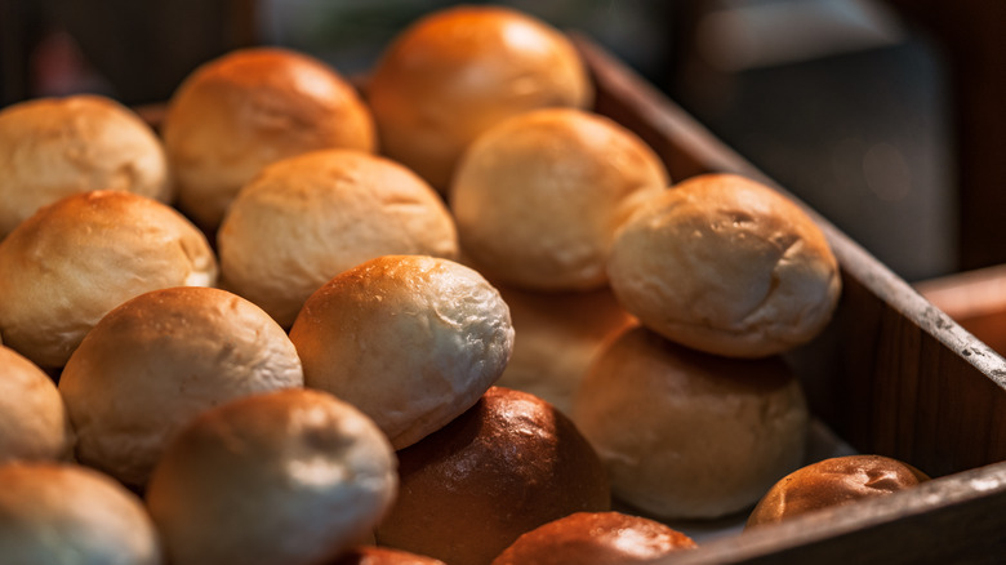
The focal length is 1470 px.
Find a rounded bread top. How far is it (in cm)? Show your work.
Pixel: (254, 123)
Edge pixels: (169, 159), (350, 84)
Span in the image = sqrt((350 - 169)^2 + (159 - 84)^2) = 196 px
Real span: about 7.9 cm
Distance = focal length * real span / span in the image = 1470 * 7.9 / 196 = 59.2 cm
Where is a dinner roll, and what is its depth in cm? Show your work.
Pixel: (168, 372)
Edge pixels: (72, 421), (271, 320)
Span in the image = sqrt((271 - 72)^2 + (421 - 320)^2) = 223 px
Real span: about 6.7 cm
Distance = focal length * real span / span in the image = 1470 * 6.7 / 223 = 44.2 cm
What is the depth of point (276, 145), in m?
0.586
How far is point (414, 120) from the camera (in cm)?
63.5
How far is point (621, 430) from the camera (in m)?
0.527
